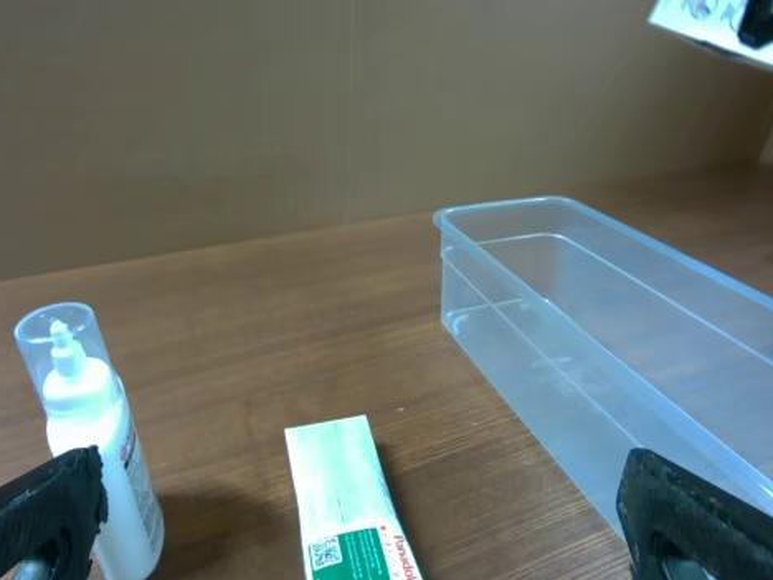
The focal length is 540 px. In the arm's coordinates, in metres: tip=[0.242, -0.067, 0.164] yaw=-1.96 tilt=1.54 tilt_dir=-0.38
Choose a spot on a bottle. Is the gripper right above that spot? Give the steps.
Bottle: at (56, 332)
Spot straight below the gripper: below the picture
Error right in the picture ≈ -0.121 m
Error up in the picture ≈ 0.107 m
Picture right, in the arm's axes = (cos(yaw), sin(yaw)) = (cos(-1.96), sin(-1.96)) = (-0.379, -0.925)
Picture up, in the arm's axes = (-sin(yaw), cos(yaw)) = (0.925, -0.379)
Move = error right × picture right + error up × picture up = -0.121 × (-0.379, -0.925) + 0.107 × (0.925, -0.379) = (0.145, 0.071) m
Goal = tip + move = (0.242, -0.067) + (0.145, 0.071) = (0.387, 0.004) m
Length of the move = √(0.145² + 0.071²) = 0.161 m
Lined up (within 0.02 m)? 0.161 ≥ 0.02, so no
